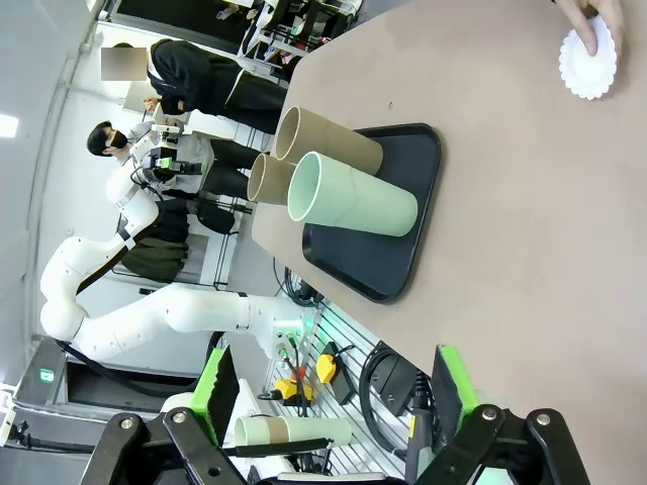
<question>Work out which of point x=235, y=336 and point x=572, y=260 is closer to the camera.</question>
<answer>point x=572, y=260</answer>
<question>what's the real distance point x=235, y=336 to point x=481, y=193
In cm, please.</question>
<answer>398.8cm</answer>
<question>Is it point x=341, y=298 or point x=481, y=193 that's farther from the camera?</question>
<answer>point x=341, y=298</answer>
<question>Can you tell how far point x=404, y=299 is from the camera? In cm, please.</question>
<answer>48.3cm</answer>
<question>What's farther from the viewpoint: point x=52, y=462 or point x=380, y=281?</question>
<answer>point x=52, y=462</answer>
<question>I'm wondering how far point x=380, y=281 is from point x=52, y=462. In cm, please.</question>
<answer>345.1cm</answer>
